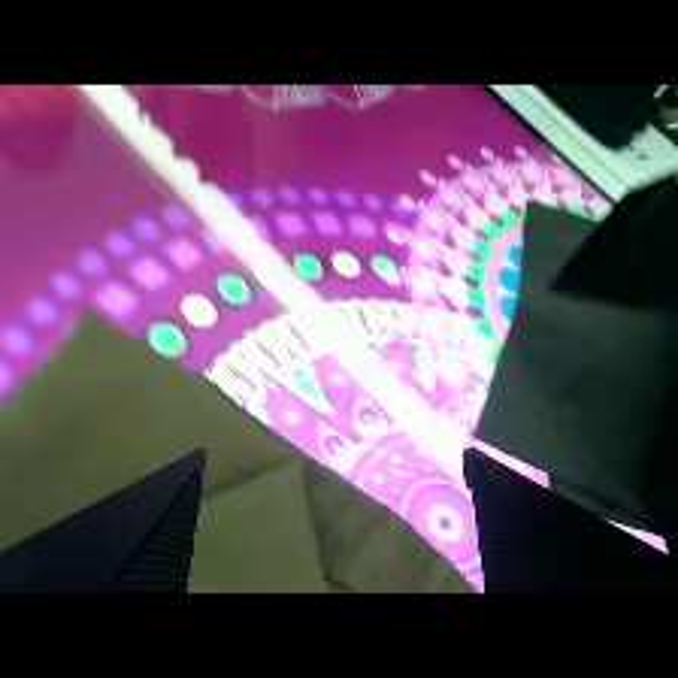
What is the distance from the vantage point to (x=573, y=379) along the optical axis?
0.528 m

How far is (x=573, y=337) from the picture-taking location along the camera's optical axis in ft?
1.814

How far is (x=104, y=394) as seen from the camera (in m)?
0.419

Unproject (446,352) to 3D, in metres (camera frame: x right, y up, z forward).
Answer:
(0.094, -0.001, 0.524)

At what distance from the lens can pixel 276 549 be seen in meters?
0.397

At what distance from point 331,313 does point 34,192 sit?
0.216 meters

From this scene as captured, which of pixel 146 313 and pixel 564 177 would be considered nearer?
pixel 146 313

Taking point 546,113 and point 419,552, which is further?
point 546,113

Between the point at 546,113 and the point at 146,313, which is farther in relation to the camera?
the point at 546,113

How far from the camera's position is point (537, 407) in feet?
1.673

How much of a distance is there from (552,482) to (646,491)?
0.224 feet

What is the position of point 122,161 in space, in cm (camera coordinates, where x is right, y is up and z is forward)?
(-14.0, 13.7, 52.7)

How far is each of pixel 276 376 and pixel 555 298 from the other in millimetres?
248

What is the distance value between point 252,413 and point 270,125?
0.274m

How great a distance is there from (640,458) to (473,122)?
36.6 cm

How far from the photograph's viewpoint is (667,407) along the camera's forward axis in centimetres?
52.6

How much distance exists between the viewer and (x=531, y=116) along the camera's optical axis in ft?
2.423

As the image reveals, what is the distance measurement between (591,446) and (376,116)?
0.348 m

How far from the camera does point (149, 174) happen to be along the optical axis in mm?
529

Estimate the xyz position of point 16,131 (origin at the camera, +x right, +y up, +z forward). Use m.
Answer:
(-0.209, 0.153, 0.507)

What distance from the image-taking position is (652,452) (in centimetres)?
50.6
